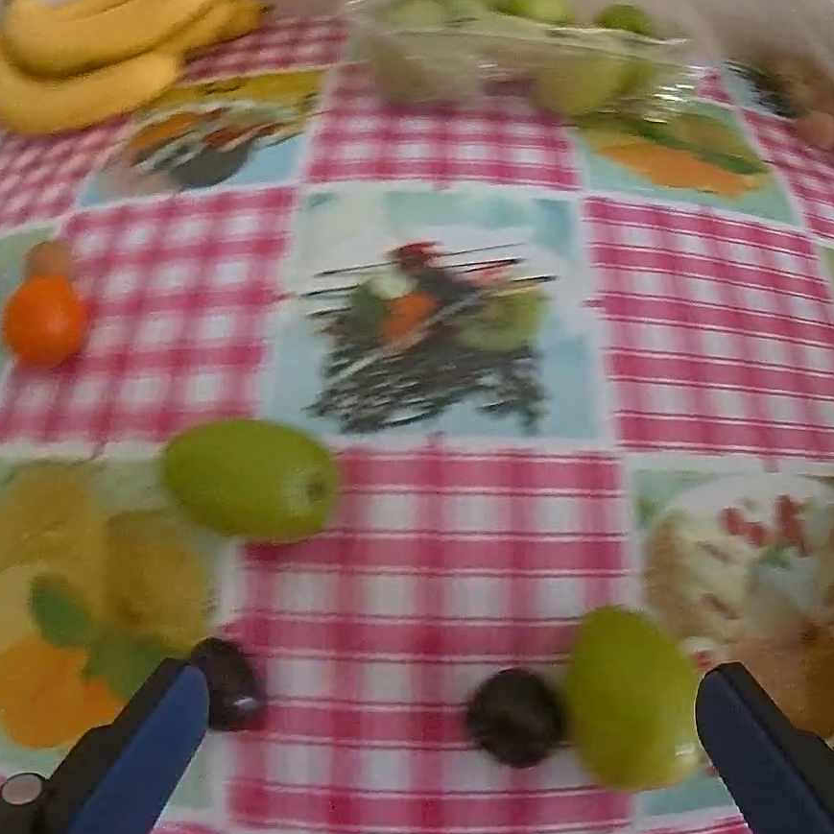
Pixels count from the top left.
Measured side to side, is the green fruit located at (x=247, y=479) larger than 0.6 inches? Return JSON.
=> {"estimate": true}
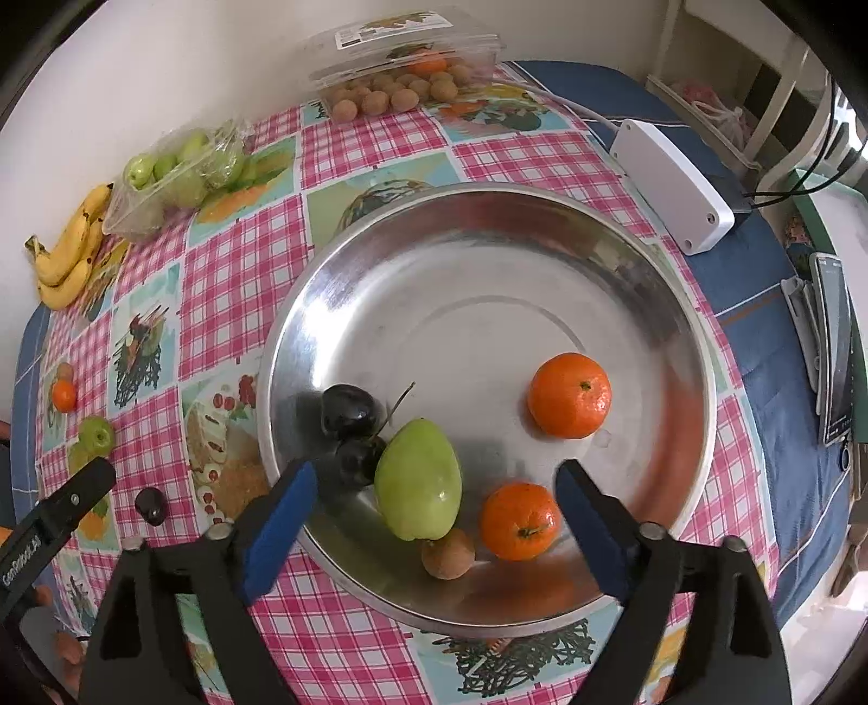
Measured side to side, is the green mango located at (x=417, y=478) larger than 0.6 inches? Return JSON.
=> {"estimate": true}
